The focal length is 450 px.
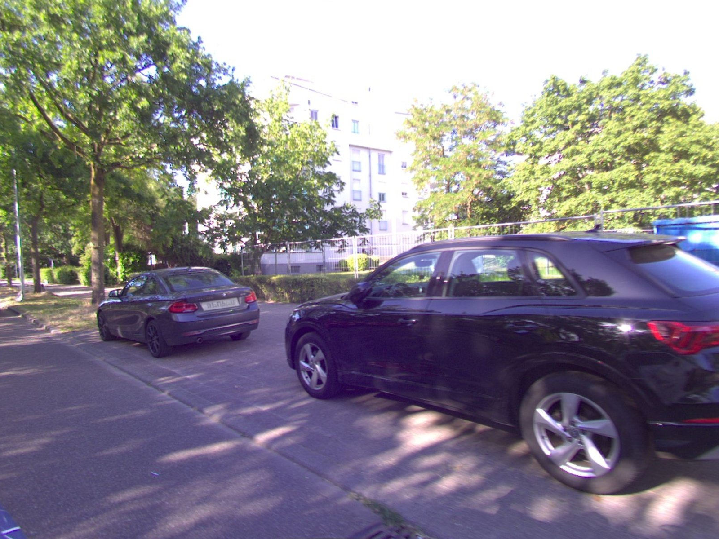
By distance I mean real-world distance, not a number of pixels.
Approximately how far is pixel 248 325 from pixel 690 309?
6277mm

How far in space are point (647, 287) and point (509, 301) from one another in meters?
0.81

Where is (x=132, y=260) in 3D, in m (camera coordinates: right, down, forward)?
(-15.62, -0.63, 29.85)

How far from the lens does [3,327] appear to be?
12523 millimetres

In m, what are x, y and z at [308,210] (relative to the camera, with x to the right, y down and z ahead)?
(-2.55, -2.80, 21.83)

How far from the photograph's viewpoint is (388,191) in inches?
1809

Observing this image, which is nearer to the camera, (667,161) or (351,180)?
(667,161)

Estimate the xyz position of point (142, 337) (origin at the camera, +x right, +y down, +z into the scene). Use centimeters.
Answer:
(-365, 111, 730)

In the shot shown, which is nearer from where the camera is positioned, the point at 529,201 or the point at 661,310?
the point at 661,310

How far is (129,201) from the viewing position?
25429 mm

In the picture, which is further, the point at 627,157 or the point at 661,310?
the point at 627,157

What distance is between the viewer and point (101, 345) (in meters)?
8.71

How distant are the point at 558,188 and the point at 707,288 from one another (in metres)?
27.6

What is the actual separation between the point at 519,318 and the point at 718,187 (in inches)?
950

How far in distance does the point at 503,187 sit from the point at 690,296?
25.8 m

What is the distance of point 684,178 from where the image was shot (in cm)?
1912

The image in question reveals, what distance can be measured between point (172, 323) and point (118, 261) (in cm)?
2641

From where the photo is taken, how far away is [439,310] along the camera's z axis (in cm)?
356

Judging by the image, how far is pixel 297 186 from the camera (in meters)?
21.2

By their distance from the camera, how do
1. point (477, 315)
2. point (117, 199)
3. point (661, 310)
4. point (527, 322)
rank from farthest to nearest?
point (117, 199), point (477, 315), point (527, 322), point (661, 310)

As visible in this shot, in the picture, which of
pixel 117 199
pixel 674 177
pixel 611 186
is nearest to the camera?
pixel 674 177

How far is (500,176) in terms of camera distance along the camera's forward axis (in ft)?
104

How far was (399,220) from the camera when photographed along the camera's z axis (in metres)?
46.2
